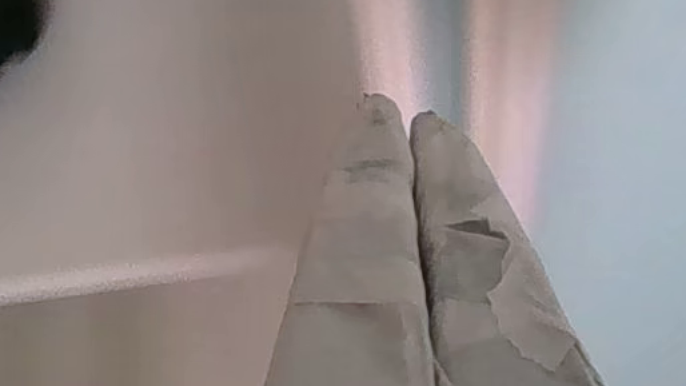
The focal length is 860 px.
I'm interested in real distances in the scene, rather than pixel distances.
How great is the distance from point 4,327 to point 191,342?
0.748 feet

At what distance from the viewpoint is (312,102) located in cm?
57.8

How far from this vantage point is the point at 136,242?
0.539m

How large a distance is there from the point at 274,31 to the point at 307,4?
0.109 ft

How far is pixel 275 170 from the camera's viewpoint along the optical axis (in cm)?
55.4

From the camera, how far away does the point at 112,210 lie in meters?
0.554

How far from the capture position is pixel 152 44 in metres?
0.622

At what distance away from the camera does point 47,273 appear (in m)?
0.534

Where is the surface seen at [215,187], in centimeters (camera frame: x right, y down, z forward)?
(-8.3, -0.3, 55.4)

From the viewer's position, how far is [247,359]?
964 mm

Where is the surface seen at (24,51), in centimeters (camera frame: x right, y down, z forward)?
(-22.8, -10.1, 60.6)

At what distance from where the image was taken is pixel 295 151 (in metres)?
0.560

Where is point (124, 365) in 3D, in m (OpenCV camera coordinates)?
(-0.250, 0.196, 0.975)

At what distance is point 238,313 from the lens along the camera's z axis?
994 millimetres
